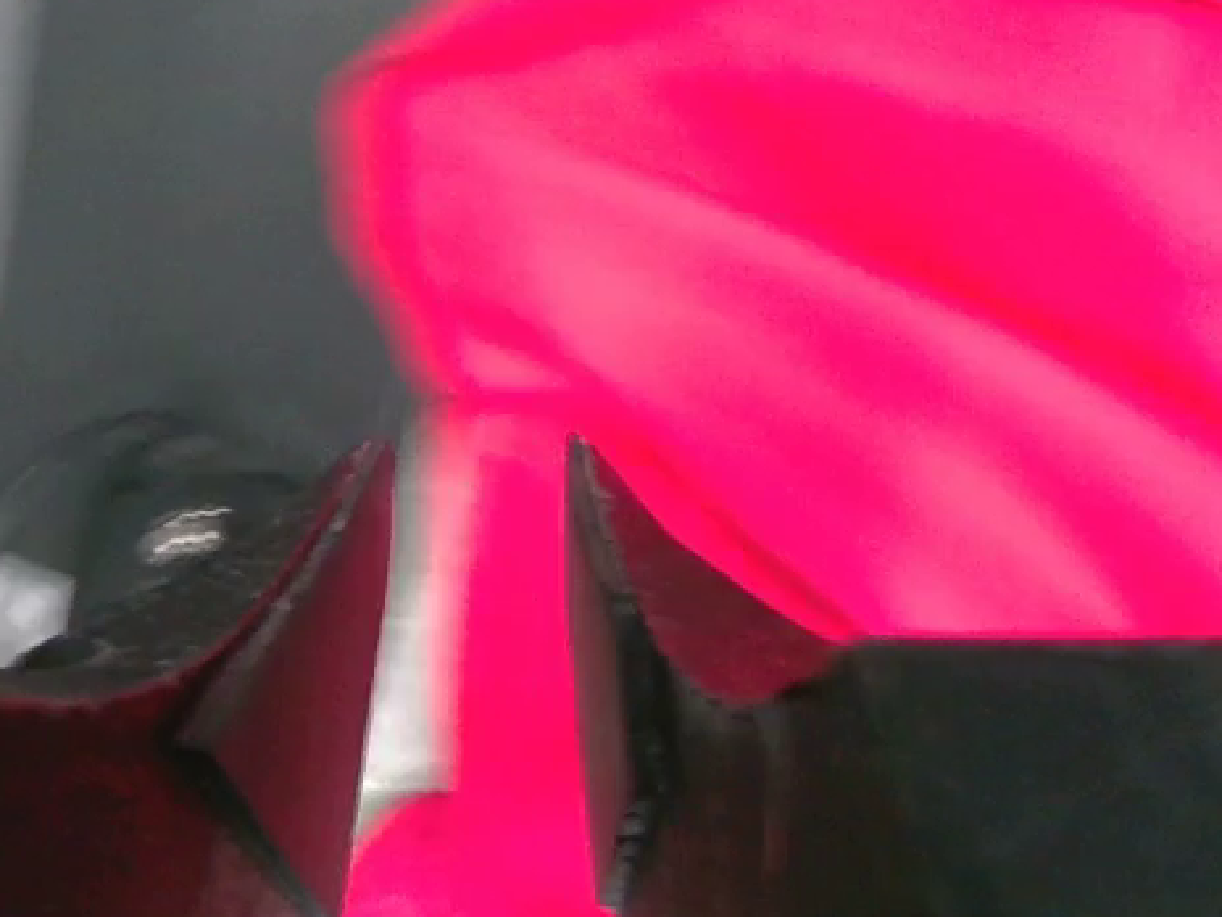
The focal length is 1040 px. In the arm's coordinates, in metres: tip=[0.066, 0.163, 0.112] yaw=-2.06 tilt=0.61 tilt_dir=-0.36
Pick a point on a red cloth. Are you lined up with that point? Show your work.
Red cloth: at (867, 180)
Where the gripper would land if lowered straight down: (529, 302)
Offset right in the image ~ 0.073 m
Offset up in the image ~ 0.030 m
Image right, in the arm's axes = (cos(yaw), sin(yaw)) = (cos(-2.06), sin(-2.06)) = (-0.470, -0.883)
Image up, in the arm's axes = (-sin(yaw), cos(yaw)) = (0.883, -0.470)
Move = offset right * image right + offset up * image up = 0.073 * (-0.470, -0.883) + 0.030 * (0.883, -0.470) = (-0.008, -0.079) m
Goal = tip + move = (0.066, 0.163) + (-0.008, -0.079) = (0.058, 0.084) m
Distance to move = sqrt((-0.008)**2 + (-0.079)**2) = 0.079 m
Lined up (within 0.02 m)? 0.079 >= 0.02, so no
